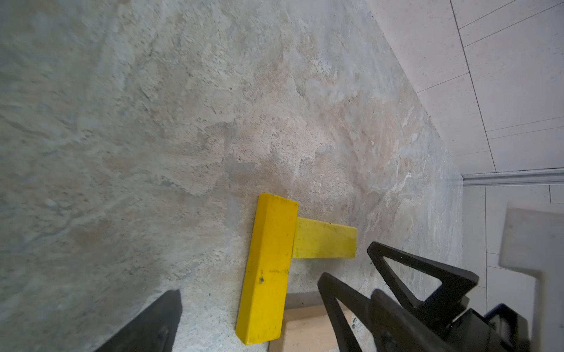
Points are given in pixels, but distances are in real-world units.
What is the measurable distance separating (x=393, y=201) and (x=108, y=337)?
322 mm

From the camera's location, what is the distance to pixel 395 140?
0.299m

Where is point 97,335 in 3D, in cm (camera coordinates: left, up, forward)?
(7.9, -6.3, 8.8)

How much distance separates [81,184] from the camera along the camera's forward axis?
87mm

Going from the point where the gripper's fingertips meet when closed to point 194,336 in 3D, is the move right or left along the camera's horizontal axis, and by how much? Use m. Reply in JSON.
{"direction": "left", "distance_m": 0.046}

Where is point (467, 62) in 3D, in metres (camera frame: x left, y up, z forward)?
(-0.332, 0.197, 0.336)

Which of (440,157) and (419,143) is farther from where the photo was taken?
(440,157)

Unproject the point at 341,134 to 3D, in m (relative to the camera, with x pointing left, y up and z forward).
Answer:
(-0.072, 0.050, 0.211)

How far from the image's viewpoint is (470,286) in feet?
0.490

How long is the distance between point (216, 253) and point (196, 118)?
0.078 m

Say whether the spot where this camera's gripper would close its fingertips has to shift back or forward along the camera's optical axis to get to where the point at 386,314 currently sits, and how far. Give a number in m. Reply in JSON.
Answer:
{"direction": "back", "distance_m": 0.018}

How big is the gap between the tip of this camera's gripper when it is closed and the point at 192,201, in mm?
66

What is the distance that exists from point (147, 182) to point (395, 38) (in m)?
0.406

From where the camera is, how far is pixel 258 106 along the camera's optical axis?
0.145m

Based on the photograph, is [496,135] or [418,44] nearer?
[418,44]

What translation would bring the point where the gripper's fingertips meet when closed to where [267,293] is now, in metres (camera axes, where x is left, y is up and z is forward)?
(0.004, -0.016, 0.034)

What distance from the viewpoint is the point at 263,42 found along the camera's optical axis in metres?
0.150

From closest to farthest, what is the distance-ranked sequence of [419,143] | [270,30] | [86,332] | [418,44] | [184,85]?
[86,332], [184,85], [270,30], [418,44], [419,143]

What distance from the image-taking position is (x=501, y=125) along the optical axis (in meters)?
0.440

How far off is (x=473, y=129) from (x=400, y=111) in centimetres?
30.9

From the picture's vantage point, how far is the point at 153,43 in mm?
105

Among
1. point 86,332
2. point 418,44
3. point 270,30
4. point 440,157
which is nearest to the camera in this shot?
point 86,332

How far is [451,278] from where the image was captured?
0.510 feet

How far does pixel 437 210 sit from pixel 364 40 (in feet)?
1.251

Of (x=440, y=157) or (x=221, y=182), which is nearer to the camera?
(x=221, y=182)

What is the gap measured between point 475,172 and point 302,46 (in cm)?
74.3

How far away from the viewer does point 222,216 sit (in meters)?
0.126
